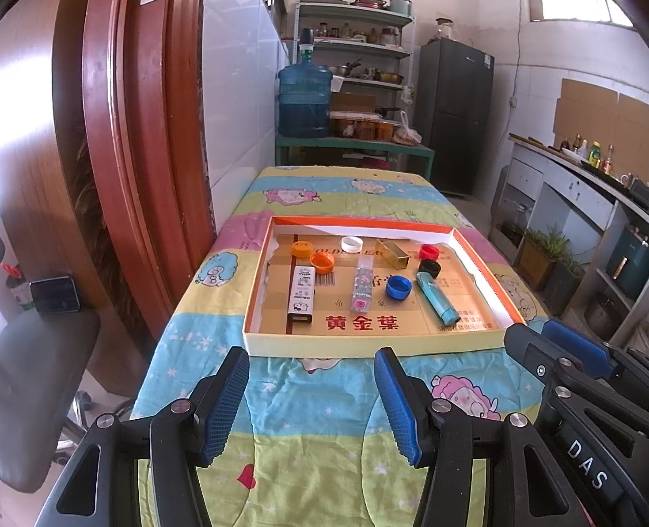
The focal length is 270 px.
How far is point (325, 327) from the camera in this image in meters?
0.269

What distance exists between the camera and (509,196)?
4.735 ft

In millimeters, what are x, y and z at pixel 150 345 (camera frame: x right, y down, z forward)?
(-373, 172, 481)

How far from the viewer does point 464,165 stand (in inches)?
85.54

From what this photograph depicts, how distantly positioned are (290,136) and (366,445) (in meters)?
1.343

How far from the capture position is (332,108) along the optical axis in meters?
1.260

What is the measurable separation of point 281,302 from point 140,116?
280mm

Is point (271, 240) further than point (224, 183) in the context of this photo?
No

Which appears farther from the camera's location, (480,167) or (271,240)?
(480,167)

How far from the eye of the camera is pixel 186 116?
274 millimetres

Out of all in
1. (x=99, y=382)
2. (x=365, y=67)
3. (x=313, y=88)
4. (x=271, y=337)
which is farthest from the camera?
(x=365, y=67)

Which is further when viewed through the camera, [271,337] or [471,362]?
[471,362]

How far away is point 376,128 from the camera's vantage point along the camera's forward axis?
128.0 cm

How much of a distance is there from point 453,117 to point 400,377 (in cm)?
249.8

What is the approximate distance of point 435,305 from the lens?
0.962ft

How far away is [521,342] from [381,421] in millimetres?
130

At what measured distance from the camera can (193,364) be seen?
0.219m

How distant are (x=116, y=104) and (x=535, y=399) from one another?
0.564m

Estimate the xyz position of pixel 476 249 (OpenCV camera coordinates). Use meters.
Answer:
(0.275, -0.028, 0.438)

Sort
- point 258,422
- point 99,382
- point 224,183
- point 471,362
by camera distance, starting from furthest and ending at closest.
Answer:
point 99,382 → point 224,183 → point 471,362 → point 258,422

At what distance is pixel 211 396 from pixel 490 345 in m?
0.279

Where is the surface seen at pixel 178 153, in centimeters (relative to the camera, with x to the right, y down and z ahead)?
(-17.5, -13.7, 27.8)

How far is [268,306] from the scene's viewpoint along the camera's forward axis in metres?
0.287
